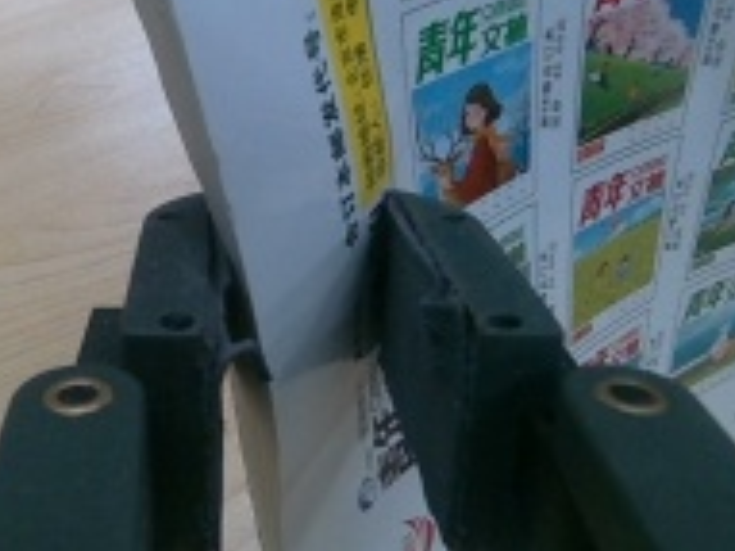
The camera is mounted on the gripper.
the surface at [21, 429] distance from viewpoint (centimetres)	6.2
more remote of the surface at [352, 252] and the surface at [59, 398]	surface at [352, 252]
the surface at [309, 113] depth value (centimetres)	8.7
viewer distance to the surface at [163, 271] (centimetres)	8.3
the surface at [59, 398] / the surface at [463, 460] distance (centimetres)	3.7
